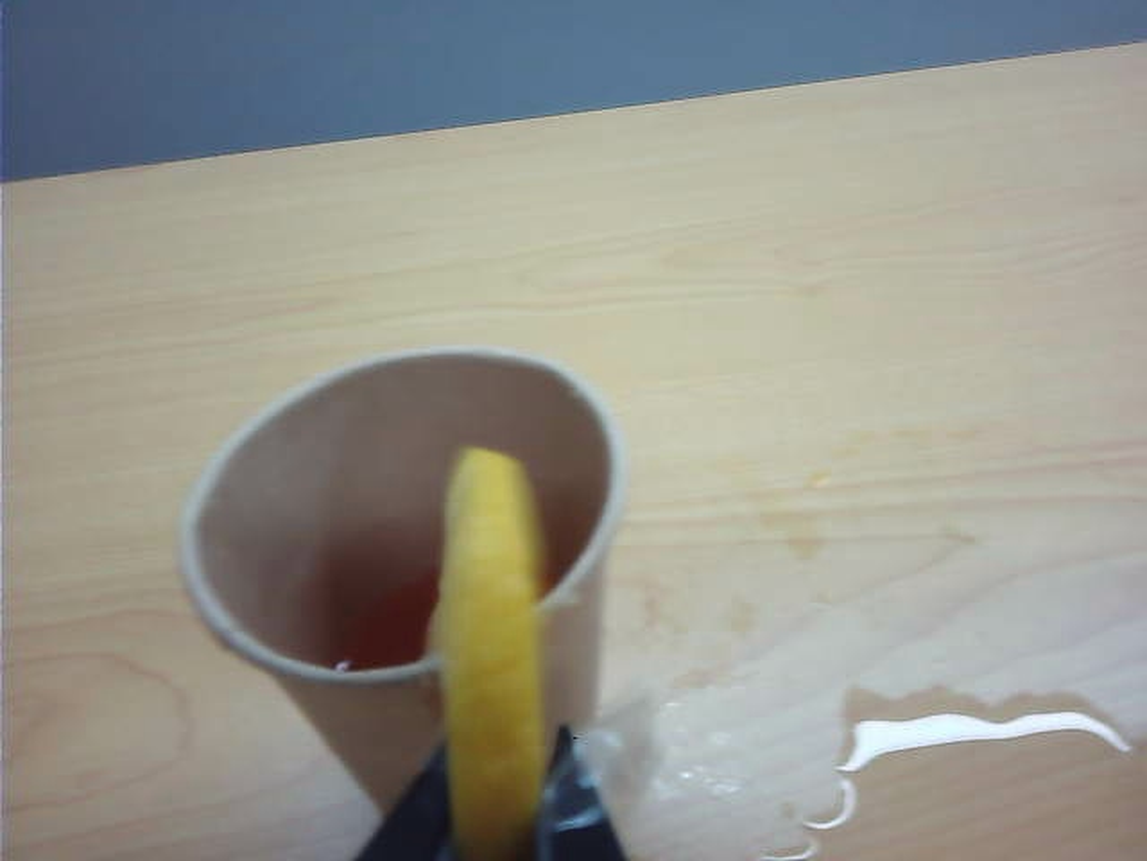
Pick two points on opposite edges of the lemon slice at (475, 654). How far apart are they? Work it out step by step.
Real size ≈ 1.0 cm
Opposite edges: (442, 655), (538, 653)
Apparent size = √((538 − 442)² + (655 − 653)²) = 96 px
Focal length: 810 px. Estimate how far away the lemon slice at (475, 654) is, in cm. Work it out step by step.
Distance = focal length × real size / apparent size = 810 × 1.0 / 96 = 8.4 cm
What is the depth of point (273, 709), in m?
0.21
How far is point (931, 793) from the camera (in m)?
0.18
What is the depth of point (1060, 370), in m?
0.29
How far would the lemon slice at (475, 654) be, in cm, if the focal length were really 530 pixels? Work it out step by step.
Distance = focal length × real size / apparent size = 530 × 1.0 / 96 = 5.5 cm
